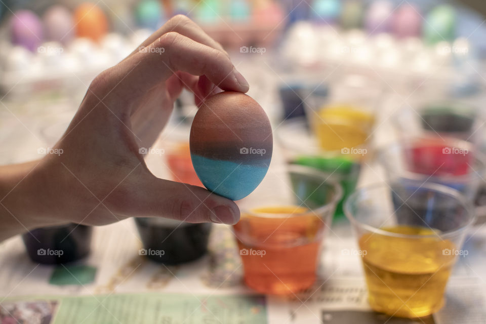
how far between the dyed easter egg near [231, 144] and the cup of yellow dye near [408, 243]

0.147 metres.

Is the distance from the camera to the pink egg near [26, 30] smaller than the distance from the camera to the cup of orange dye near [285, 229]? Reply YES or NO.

NO.

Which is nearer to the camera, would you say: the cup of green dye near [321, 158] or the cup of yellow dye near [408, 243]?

The cup of yellow dye.

